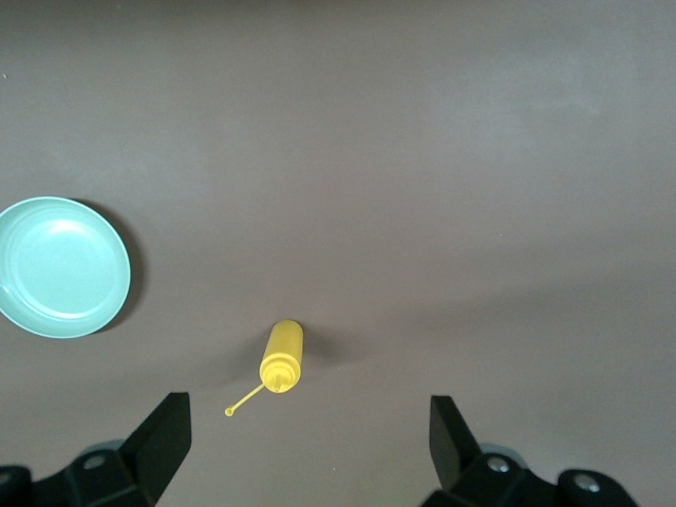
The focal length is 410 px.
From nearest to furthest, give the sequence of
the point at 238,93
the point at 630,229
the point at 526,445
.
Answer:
the point at 238,93 < the point at 630,229 < the point at 526,445

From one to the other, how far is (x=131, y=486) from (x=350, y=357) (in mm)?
540

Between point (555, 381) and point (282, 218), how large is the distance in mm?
499

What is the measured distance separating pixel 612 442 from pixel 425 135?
586 mm

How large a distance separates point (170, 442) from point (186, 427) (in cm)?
1.8

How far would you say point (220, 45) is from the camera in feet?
1.795

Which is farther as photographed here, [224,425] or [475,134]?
[224,425]

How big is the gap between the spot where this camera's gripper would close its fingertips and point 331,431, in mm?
526

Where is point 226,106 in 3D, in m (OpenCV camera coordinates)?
(-0.157, -0.205, 0.559)

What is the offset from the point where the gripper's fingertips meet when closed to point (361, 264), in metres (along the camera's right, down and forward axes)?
(0.042, -0.046, 0.437)

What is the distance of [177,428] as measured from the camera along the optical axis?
5.52 inches

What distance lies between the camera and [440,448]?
0.132 metres

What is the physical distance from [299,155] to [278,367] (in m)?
0.288

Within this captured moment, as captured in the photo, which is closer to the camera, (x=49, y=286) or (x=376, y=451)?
(x=49, y=286)

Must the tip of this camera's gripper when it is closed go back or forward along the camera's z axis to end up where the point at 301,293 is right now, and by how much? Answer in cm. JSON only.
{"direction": "forward", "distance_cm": 44.0}

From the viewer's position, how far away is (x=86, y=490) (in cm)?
9.5

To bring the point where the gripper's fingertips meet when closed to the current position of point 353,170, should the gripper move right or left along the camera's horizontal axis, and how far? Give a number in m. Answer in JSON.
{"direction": "right", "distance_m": 0.029}

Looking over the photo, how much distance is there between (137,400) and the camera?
620 millimetres

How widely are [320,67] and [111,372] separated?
1.774ft

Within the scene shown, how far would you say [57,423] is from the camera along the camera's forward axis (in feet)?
2.032

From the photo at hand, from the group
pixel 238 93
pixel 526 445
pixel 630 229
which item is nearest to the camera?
pixel 238 93

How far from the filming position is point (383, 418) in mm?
642

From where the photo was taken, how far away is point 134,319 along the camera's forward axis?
0.600 m

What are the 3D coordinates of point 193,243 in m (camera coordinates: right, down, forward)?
(-0.211, -0.017, 0.586)

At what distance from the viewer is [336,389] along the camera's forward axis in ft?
2.071

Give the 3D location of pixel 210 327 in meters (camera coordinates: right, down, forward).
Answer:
(-0.193, 0.108, 0.607)

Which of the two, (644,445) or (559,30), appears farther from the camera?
(644,445)
